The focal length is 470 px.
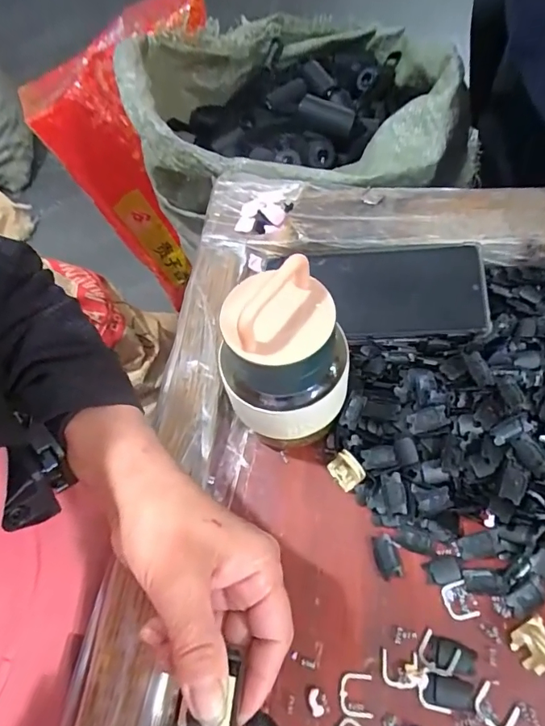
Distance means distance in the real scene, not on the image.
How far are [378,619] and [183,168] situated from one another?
42.7cm

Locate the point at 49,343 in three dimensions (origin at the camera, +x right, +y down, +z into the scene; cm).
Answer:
(-13.0, -1.2, 27.6)

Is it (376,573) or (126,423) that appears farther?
(376,573)

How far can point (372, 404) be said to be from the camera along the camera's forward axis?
0.305m

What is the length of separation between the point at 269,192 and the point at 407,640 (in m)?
0.351

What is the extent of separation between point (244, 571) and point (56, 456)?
12.8cm

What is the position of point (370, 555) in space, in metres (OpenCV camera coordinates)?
(0.059, 0.115, 0.281)

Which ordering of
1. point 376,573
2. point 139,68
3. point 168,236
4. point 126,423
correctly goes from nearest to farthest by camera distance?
point 126,423 → point 376,573 → point 139,68 → point 168,236

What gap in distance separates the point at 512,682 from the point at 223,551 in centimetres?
16.9

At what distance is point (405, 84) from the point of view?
567 millimetres

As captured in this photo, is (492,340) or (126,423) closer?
(126,423)

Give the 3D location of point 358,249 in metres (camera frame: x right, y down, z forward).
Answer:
(0.068, -0.089, 0.362)

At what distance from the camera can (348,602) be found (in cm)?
27.1

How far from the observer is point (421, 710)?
24.2cm

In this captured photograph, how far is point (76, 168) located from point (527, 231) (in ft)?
2.283

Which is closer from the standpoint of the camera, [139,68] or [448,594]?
[448,594]

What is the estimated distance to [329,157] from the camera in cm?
52.6

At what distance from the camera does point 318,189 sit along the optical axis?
1.342 feet

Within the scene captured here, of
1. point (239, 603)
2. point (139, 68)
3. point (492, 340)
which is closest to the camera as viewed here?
point (239, 603)

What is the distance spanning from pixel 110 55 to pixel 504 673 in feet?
3.066

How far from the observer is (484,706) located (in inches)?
9.40

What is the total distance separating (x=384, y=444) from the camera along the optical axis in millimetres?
295

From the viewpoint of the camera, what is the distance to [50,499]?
0.257m
